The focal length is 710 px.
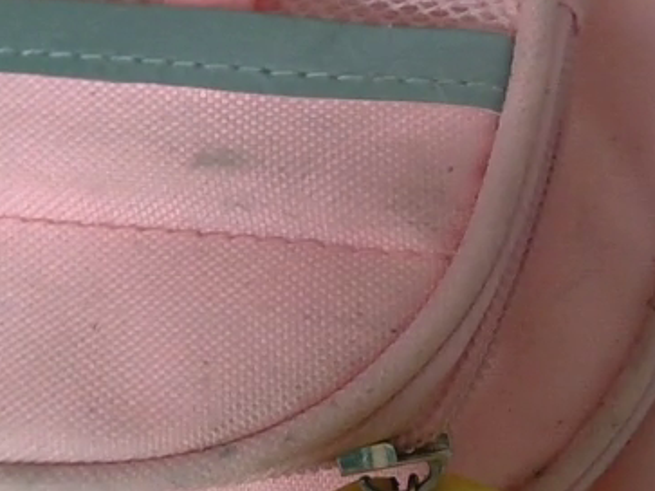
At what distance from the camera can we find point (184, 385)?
0.093 m

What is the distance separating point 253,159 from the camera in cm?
8.7

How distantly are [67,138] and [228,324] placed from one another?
0.030m

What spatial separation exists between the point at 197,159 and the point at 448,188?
0.031 metres

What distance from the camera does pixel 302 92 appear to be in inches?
3.33

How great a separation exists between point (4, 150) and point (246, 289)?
0.112 ft

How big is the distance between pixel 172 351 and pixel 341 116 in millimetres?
37

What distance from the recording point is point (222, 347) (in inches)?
3.61

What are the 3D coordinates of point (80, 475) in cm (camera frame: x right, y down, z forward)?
(-3.3, 3.1, 9.8)

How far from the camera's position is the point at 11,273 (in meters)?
0.095

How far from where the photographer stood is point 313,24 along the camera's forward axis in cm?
8.4

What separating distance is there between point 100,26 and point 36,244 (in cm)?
2.9

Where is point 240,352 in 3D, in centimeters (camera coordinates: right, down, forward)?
(-1.1, 1.4, 9.1)

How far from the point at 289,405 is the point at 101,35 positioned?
5.1 cm

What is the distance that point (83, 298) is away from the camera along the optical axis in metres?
0.095

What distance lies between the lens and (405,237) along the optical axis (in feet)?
0.285

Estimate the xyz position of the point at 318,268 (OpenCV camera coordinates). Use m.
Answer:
(-0.001, 0.003, 0.090)

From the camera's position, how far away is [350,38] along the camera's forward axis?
84 millimetres
